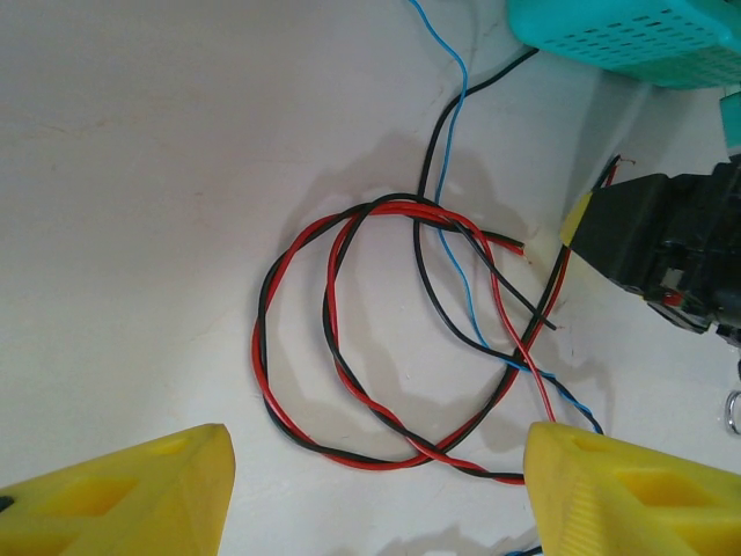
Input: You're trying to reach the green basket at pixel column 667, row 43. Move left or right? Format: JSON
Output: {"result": "right"}
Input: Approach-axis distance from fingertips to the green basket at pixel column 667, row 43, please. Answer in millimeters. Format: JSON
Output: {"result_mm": 203}
